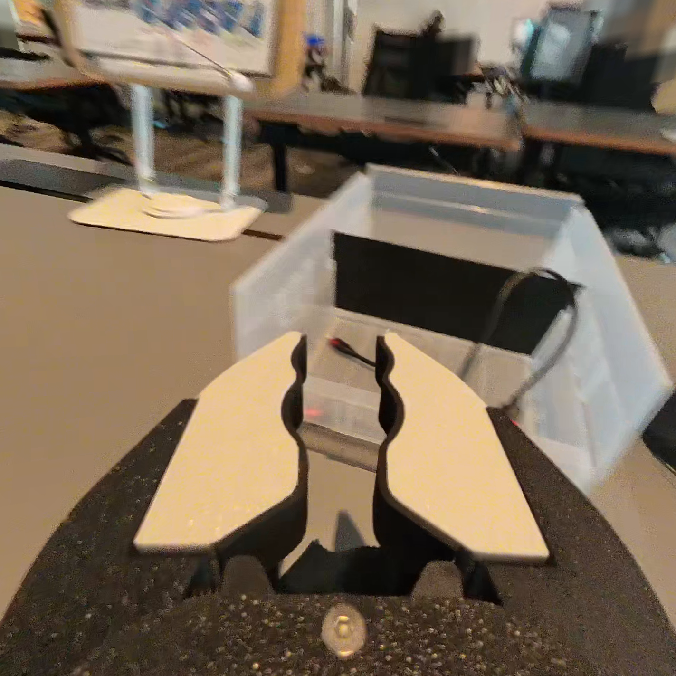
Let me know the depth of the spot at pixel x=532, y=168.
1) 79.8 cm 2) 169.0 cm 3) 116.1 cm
2
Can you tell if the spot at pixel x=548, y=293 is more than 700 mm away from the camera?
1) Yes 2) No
2
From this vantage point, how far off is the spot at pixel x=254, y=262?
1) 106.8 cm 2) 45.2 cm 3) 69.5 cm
2
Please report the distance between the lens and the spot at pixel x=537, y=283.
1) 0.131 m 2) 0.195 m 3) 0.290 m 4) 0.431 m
3
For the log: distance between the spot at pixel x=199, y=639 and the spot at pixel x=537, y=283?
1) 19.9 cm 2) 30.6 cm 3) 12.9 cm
2
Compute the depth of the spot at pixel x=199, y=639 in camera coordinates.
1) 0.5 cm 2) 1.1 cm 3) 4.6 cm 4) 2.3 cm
3
